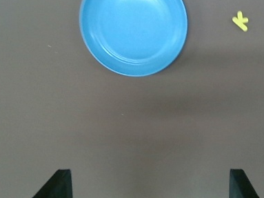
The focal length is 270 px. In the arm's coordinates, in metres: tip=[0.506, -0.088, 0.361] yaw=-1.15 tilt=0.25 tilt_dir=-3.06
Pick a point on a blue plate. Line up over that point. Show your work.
Blue plate: at (133, 21)
Going straight down, the gripper lands at: (177, 47)
Error right in the image ≈ -0.085 m
Error up in the image ≈ 0.048 m
Image right, in the arm's axes = (cos(yaw), sin(yaw)) = (cos(-1.15), sin(-1.15)) = (0.408, -0.913)
Image up, in the arm's axes = (-sin(yaw), cos(yaw)) = (0.913, 0.408)
Move = error right × image right + error up × image up = -0.085 × (0.408, -0.913) + 0.048 × (0.913, 0.408) = (0.009, 0.097) m
New position = tip + move = (0.506, -0.088) + (0.009, 0.097) = (0.515, 0.009) m
Length of the move = √(0.009² + 0.097²) = 0.097 m
Lined up to begin with (within 0.02 m)? 0.097 ≥ 0.02, so no
